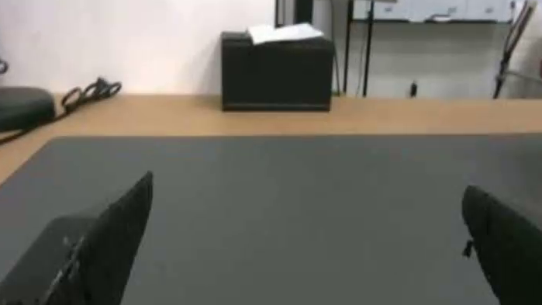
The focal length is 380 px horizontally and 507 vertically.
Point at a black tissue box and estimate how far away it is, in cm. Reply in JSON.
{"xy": [276, 70], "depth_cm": 64.1}
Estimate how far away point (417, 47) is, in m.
2.888
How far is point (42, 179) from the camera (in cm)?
39.7
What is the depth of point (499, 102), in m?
0.819
